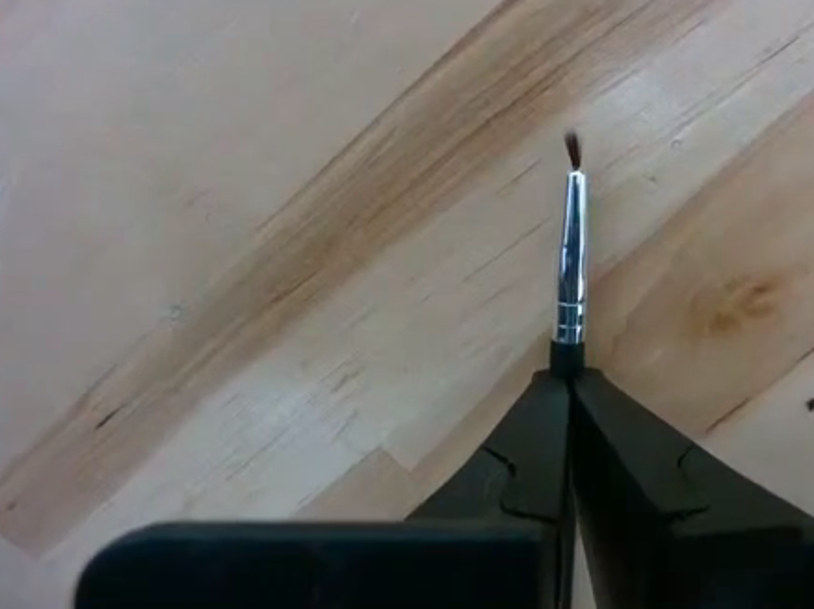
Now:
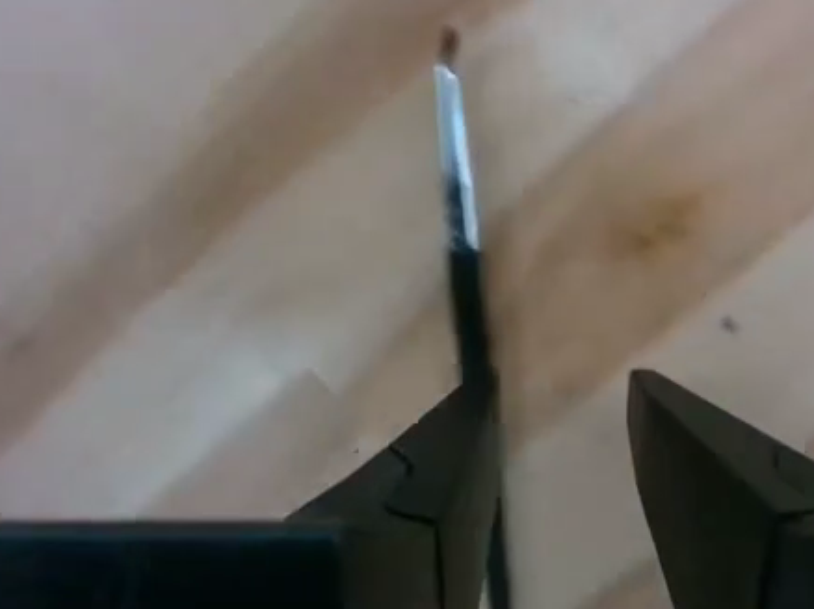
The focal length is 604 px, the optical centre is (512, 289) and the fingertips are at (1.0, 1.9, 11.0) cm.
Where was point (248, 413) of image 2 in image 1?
[317, 489]
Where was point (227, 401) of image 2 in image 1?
[298, 477]
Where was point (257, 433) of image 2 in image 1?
[325, 509]
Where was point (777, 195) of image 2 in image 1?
out of view
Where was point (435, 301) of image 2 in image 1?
[509, 384]
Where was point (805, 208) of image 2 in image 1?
out of view
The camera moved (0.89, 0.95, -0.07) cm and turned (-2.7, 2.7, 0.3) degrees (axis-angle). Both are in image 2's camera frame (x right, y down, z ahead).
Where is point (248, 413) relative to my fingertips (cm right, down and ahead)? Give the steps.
Same point in image 1: (317, 489)
Lens distortion: small
Corrected for the turn = (317, 489) rotated by (2.7, -2.7, -0.3) degrees = (289, 462)
Disparity in y = 462 - 413 = 49 px
Pixels from centre = 462 - 289 = 173 px
Depth = (focal length * move down - pixels from centre * move ahead) / disparity = (604 * 0.95 - 173 * (-0.07)) / 49 = (573.8 - (-12.11)) / 49 = 585.91 / 49 = 12.0 cm
Right of the camera = (x - centre x) * depth / focal length = (248 - 512) * 12.0 / 604 = -5.2 cm
Down from the camera = (y - centre y) * depth / focal length = (413 - 289) * 12.0 / 604 = 2.5 cm
Offset = (right, down, depth) - fingertips = (-5.2, 2.5, 12.0) - (1.0, 1.9, 11.0) = (-6.2, 0.6, 1.0) cm
Would closing now pinch that exact spot? no
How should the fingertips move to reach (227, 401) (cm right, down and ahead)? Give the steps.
Same point in image 1: (298, 477)
Lens distortion: small
Corrected for the turn = (298, 477) rotated by (2.7, -2.7, -0.3) degrees = (269, 450)
Disparity in y = 450 - 401 = 49 px
Pixels from centre = 450 - 289 = 161 px
Depth = (focal length * move down - pixels from centre * move ahead) / disparity = (604 * 0.95 - 161 * (-0.07)) / 49 = (573.8 - (-11.27)) / 49 = 585.07 / 49 = 11.9 cm
Right of the camera = (x - centre x) * depth / focal length = (227 - 512) * 11.9 / 604 = -5.6 cm
Down from the camera = (y - centre y) * depth / focal length = (401 - 289) * 11.9 / 604 = 2.2 cm
Offset = (right, down, depth) - fingertips = (-5.6, 2.2, 11.9) - (1.0, 1.9, 11.0) = (-6.6, 0.3, 0.9) cm
Would closing now pinch that exact spot? no
